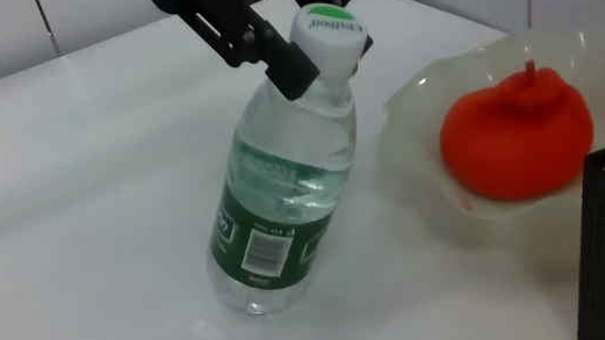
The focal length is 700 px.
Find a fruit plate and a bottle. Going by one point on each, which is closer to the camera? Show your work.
Fruit plate: pixel (417, 108), depth ≈ 47.4 cm
Bottle: pixel (290, 160), depth ≈ 34.0 cm
Depths: 34.0 < 47.4
Closer to the camera: bottle
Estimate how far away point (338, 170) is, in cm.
34.9
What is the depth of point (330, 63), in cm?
32.1
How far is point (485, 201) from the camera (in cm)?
44.0
